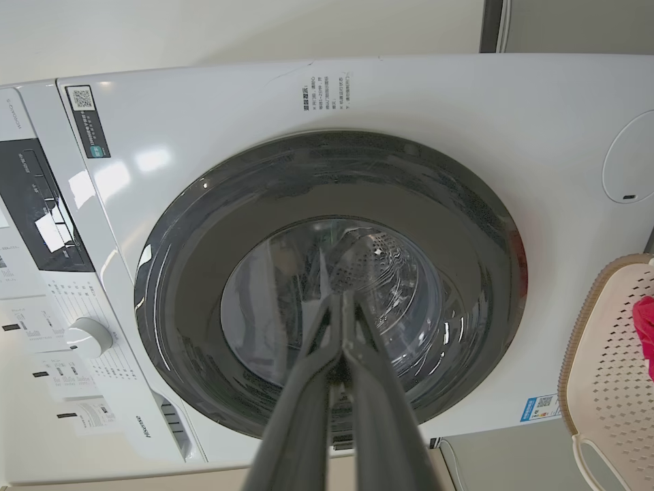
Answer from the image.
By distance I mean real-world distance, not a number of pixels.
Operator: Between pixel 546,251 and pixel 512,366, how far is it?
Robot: 8.1 in.
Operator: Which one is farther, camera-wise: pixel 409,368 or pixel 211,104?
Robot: Pixel 409,368.
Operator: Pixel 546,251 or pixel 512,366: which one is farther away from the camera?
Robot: Pixel 512,366.
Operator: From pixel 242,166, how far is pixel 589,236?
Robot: 15.9 in.
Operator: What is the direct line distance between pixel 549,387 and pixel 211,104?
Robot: 24.6 in.
